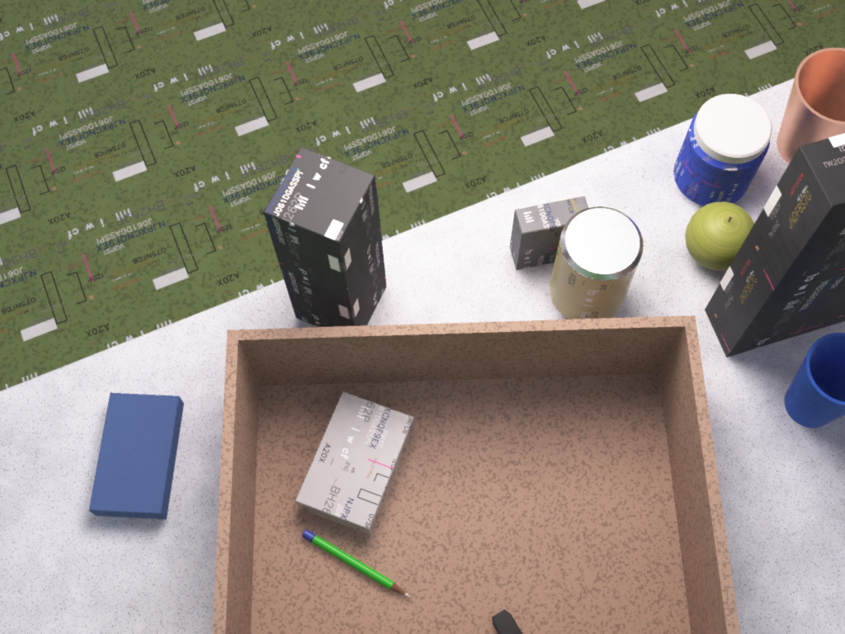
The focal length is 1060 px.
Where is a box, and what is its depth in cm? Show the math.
Position in the image: (356, 463)
Edge pixels: (332, 520), (378, 404)
Span in pixels = sqrt((378 - 332)^2 + (520 - 404)^2) = 125 px
Real span: about 11.3 cm
Depth = focal length * real span / span in pixels = 1060 * 11.3 / 125 = 95.8 cm
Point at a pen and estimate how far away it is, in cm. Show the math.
Position in the image: (352, 562)
Edge pixels: (303, 532), (410, 596)
Span in pixels = sqrt((410 - 303)^2 + (596 - 532)^2) = 125 px
Real span: about 11.0 cm
Depth = focal length * real span / span in pixels = 1060 * 11.0 / 125 = 93.3 cm
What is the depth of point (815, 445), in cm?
98.1
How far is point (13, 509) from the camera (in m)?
0.966
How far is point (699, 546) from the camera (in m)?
0.875
